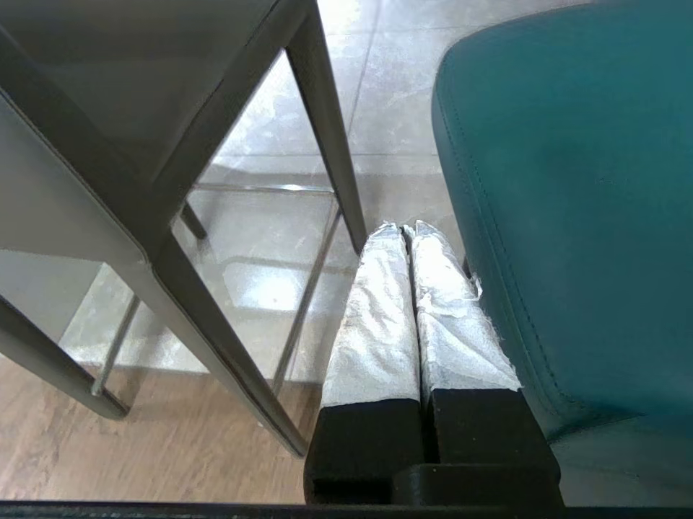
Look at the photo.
Farther one, pixel (152, 295) or the grey stool at pixel (9, 144)? -> Pixel (152, 295).
What is the distance between the grey stool at pixel (9, 144) and pixel (149, 291), measured point to point? Roughly is fine. -> Around 16 centimeters.
What's the distance to pixel (149, 291) from the camera position? Roughly is fine. -> Around 41 centimeters.
